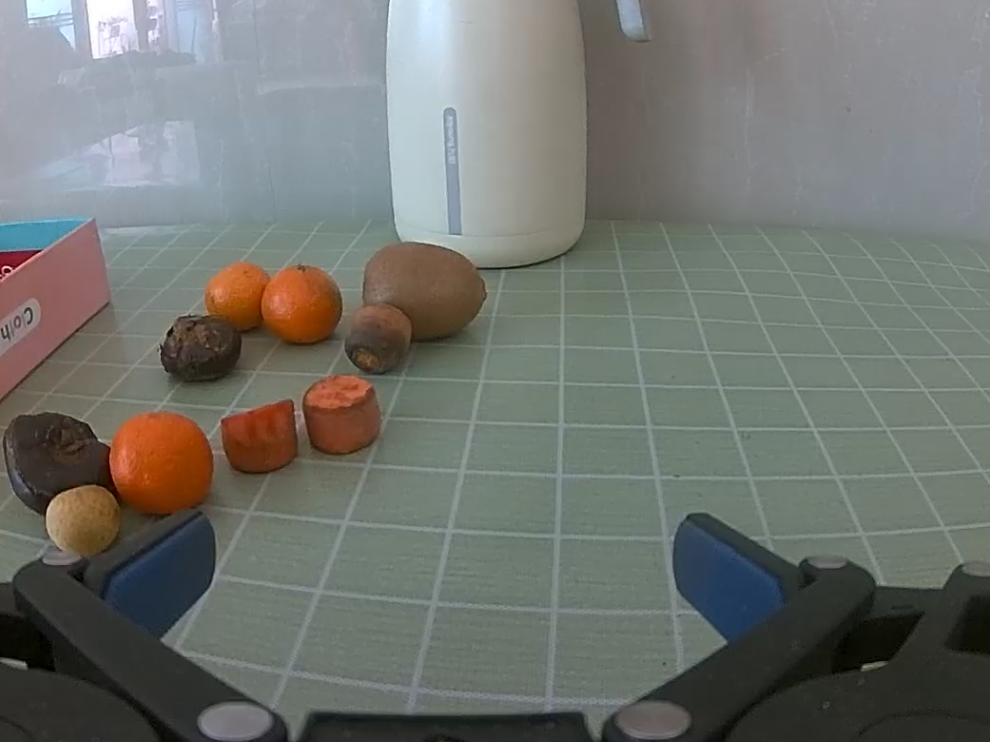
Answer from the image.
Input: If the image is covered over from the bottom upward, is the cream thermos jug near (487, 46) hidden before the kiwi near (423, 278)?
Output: No
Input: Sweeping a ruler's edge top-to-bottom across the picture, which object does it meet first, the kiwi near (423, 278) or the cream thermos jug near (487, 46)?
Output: The cream thermos jug
